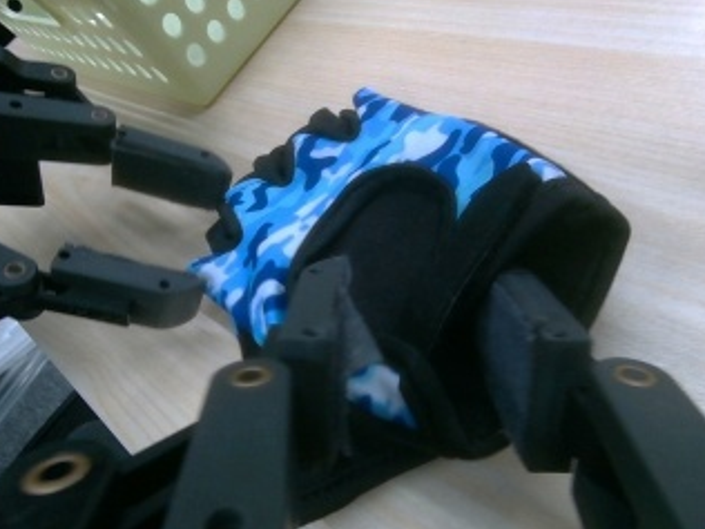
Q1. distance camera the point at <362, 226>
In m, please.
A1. 0.131

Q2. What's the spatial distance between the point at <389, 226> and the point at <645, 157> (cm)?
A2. 7.5

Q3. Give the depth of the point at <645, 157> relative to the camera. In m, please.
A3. 0.132

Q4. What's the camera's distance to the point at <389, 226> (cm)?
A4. 12.8

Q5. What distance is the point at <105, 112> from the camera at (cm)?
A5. 16.8

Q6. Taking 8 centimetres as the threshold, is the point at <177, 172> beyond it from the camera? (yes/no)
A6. yes

